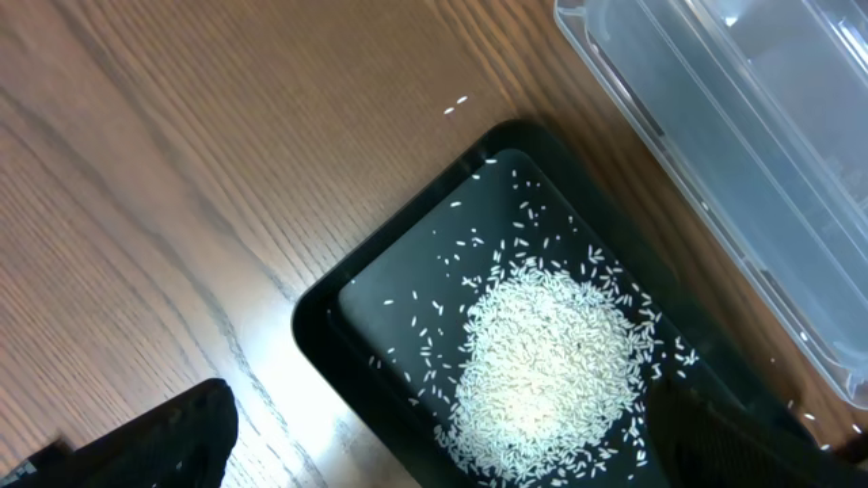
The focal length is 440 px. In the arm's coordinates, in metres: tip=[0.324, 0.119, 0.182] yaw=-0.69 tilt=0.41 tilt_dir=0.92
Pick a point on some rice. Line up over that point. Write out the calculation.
Rice: pixel (551, 359)
Going straight down, the gripper lands at: (439, 283)
Error right in the picture ≈ 0.072 m
Error up in the picture ≈ -0.048 m
Picture right, in the arm's axes = (cos(yaw), sin(yaw)) = (cos(-0.69), sin(-0.69)) = (0.771, -0.637)
Picture up, in the arm's axes = (-sin(yaw), cos(yaw)) = (0.637, 0.771)
Move = error right × picture right + error up × picture up = 0.072 × (0.771, -0.637) + (-0.048) × (0.637, 0.771) = (0.025, -0.083) m
Target = tip + move = (0.324, 0.119) + (0.025, -0.083) = (0.349, 0.036) m
Distance to move = √(0.025² + (-0.083)²) = 0.087 m
Lined up before the move (within 0.02 m)? 0.087 ≥ 0.02, so no
